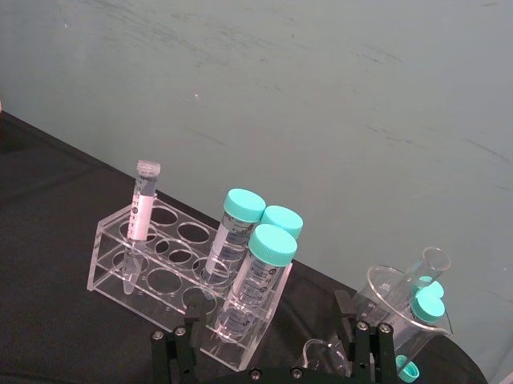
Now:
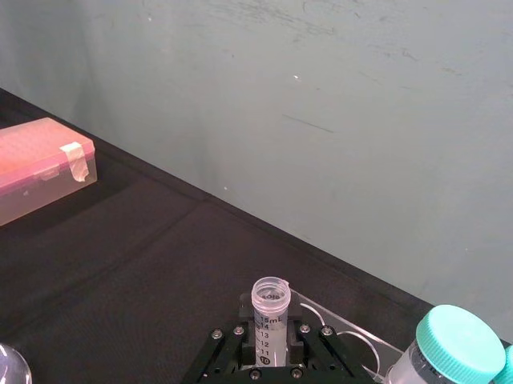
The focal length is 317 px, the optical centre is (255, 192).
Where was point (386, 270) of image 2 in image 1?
hidden
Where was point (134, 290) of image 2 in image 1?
[29, 216]
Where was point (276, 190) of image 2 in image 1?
[174, 194]
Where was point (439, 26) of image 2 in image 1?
[298, 71]
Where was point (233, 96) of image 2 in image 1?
[140, 105]
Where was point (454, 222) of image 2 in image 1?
[312, 223]
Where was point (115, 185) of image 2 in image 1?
[17, 145]
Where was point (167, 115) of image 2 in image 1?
[72, 116]
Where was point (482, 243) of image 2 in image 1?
[331, 240]
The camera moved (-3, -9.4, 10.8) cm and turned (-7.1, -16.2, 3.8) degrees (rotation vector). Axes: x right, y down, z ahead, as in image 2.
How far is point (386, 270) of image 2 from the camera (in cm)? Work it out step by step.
In image 1: hidden, so can't triangulate
Depth ≈ 76.9 cm
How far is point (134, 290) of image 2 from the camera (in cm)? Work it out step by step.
In image 1: (29, 216)
Lens distortion: small
Without the rotation = (29, 216) rotated by (7.1, 16.2, -3.8) degrees = (145, 186)
Parallax in y = 186 - 290 = -104 px
Pixels from centre = 186 - 192 = -6 px
Depth = (focal length * move down - pixels from centre * move ahead) / parallax = (317 * (-9.4) - (-6) * 10.8) / (-104) = (-2979.8 - (-64.8)) / (-104) = -2915 / (-104) = 28.0 cm
